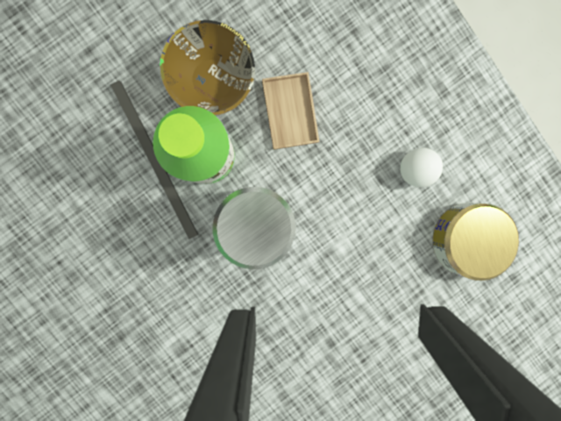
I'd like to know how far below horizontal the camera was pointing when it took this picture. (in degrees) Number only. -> 85
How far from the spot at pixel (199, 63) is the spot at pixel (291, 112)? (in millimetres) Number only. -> 111
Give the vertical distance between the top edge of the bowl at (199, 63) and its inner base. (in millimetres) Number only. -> 37
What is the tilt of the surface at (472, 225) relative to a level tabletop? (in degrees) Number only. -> 0
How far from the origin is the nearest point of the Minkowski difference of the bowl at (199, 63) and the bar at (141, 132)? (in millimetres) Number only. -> 51
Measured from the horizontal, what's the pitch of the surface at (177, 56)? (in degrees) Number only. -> 60
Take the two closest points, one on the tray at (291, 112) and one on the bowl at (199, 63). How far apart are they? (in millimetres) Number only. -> 19
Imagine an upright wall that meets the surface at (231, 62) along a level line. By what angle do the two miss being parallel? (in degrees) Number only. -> 42
